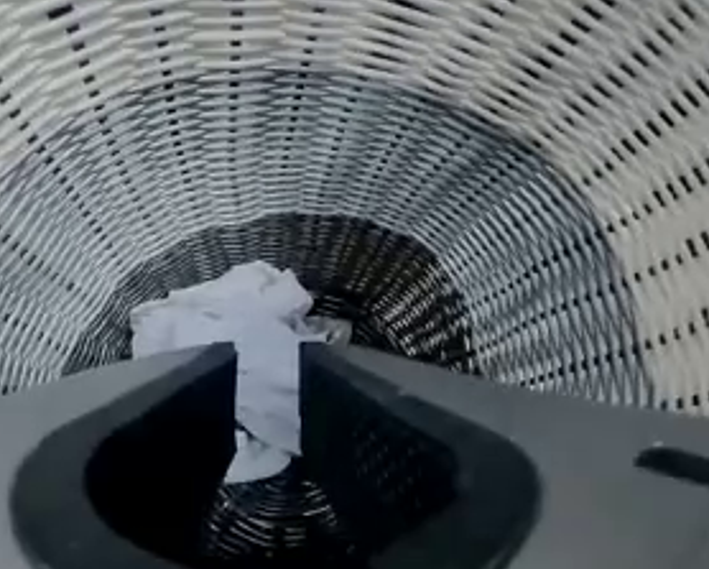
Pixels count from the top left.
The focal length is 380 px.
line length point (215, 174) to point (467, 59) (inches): 6.6
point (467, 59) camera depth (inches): 7.3
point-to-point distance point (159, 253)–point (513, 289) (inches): 10.8
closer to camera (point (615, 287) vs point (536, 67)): point (536, 67)
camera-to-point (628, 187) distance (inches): 9.0
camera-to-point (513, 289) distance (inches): 12.7
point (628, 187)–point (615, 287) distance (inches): 2.5
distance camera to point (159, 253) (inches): 9.8
